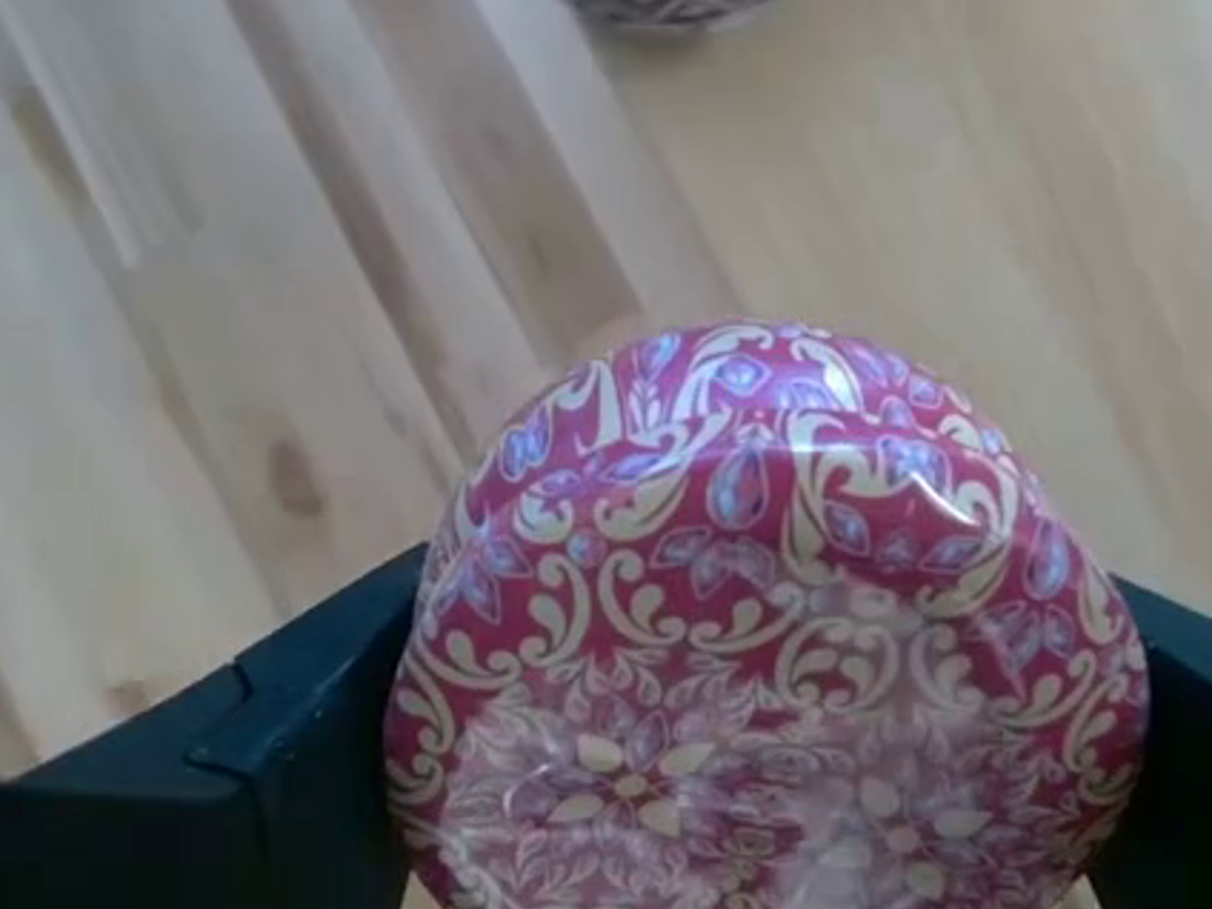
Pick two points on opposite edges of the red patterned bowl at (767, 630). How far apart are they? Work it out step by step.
Actual span: about 5.6 cm
Opposite edges: (413, 627), (1133, 627)
Span in the image = 1133 - 413 = 720 px
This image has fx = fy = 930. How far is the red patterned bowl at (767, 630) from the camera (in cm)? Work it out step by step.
Distance = focal length * actual span / span in the image = 930 * 5.6 / 720 = 7.2 cm
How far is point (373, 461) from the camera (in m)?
0.360
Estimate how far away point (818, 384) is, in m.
0.074
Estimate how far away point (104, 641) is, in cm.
38.1
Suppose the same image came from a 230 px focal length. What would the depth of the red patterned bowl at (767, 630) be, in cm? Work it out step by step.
Distance = focal length * actual span / span in the image = 230 * 5.6 / 720 = 1.8 cm
